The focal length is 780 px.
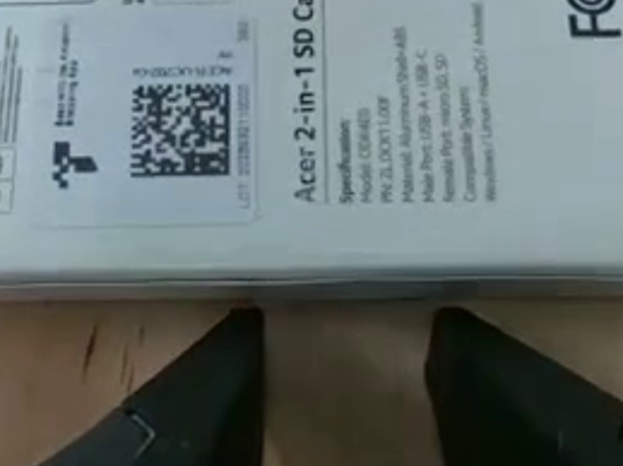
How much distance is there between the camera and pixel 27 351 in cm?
11.0

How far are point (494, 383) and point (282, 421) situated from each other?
0.035 metres

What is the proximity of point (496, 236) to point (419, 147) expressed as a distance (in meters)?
0.015

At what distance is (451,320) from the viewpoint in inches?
4.01

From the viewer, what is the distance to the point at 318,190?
0.098 m

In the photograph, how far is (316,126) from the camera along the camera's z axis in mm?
99

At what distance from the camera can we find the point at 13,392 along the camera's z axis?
0.357 ft

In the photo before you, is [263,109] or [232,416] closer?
[232,416]

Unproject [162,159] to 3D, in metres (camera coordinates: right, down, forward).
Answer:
(-0.019, -0.009, 0.098)

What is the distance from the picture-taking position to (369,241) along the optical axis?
3.79 inches

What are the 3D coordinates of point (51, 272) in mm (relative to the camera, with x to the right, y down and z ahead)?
(-32, 5, 96)

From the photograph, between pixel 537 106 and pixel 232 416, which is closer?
pixel 232 416

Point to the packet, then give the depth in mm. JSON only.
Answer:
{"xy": [325, 30], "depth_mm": 102}

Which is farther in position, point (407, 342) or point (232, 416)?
point (407, 342)

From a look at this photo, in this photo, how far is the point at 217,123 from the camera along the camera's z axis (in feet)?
0.326

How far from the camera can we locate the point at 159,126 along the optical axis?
0.326 feet

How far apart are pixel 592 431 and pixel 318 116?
5.0 cm
